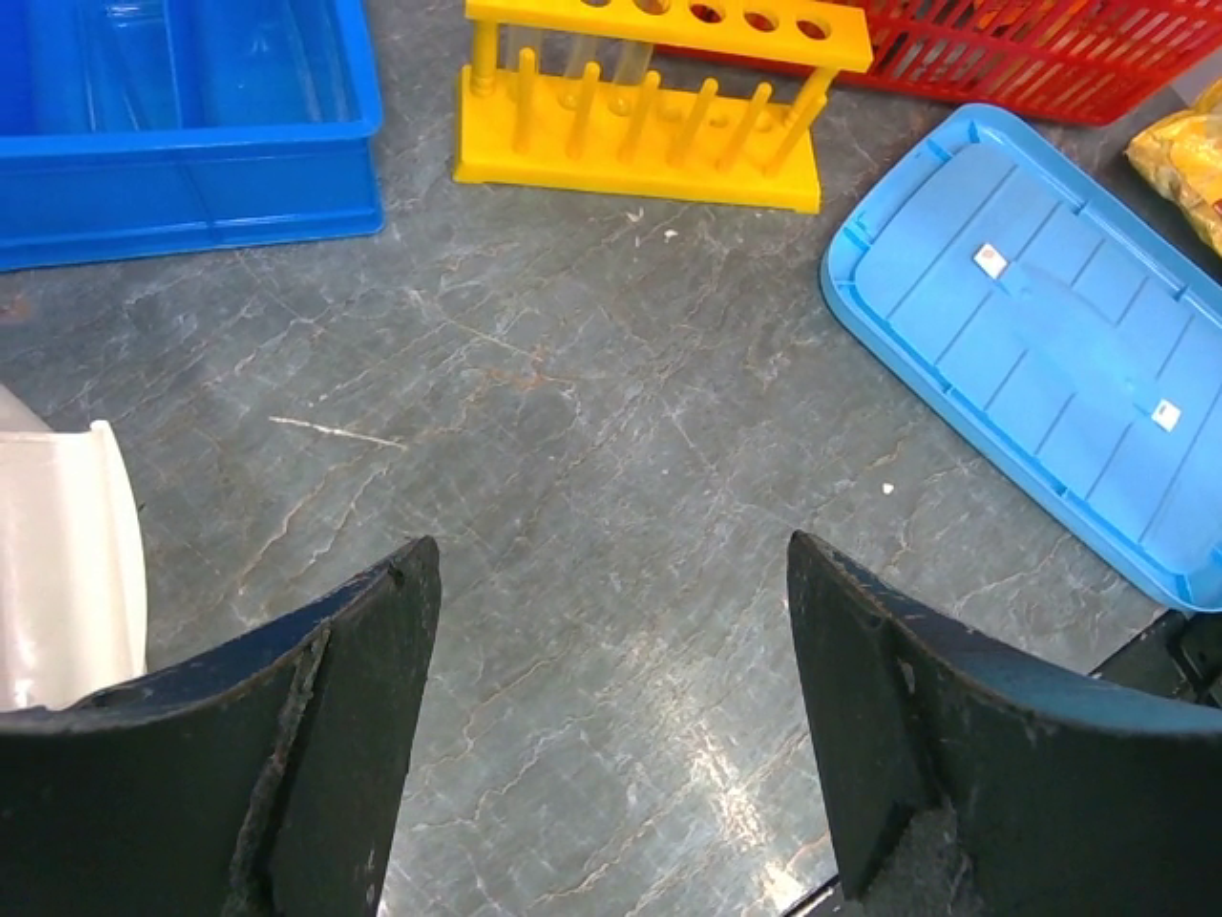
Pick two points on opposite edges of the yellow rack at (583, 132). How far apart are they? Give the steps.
Actual size ~ 21.6 cm
Edge pixels: (460, 75), (821, 107)
Size in the image = sqrt((821 - 460)**2 + (107 - 75)**2) = 362 px
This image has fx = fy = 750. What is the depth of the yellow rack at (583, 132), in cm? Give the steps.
Depth = focal length * actual size / size in the image = 750 * 21.6 / 362 = 44.8 cm
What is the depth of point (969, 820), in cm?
7.3
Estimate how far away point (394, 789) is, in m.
0.120
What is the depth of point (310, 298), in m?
0.401
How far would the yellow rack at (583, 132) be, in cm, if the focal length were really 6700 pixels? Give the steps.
Depth = focal length * actual size / size in the image = 6700 * 21.6 / 362 = 399.8 cm
